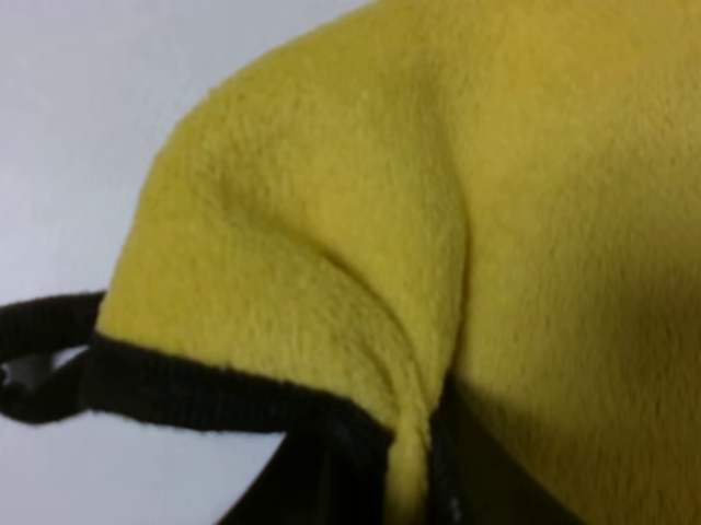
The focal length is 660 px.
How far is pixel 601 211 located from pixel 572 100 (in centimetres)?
1.9

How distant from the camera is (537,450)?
4.24 inches

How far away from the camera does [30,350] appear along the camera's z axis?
0.395 feet

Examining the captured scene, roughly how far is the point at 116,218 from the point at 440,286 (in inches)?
2.42

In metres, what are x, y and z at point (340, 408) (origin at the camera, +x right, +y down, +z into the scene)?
(-0.001, 0.020, 0.090)

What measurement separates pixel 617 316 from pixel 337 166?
51 millimetres

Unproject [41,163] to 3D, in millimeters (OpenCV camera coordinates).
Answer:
(-55, -17, 120)

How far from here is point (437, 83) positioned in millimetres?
108

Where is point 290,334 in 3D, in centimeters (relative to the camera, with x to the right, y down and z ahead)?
(-0.8, 1.0, 9.2)

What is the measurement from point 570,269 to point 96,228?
0.273 feet

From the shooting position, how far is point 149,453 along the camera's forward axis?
0.409 feet

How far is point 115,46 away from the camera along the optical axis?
121 millimetres

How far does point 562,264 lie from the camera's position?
108 mm

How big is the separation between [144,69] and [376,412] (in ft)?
0.248

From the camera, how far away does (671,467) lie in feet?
0.349

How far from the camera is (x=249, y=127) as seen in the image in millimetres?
102

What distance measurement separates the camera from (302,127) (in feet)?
0.337

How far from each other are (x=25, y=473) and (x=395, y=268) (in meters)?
0.079
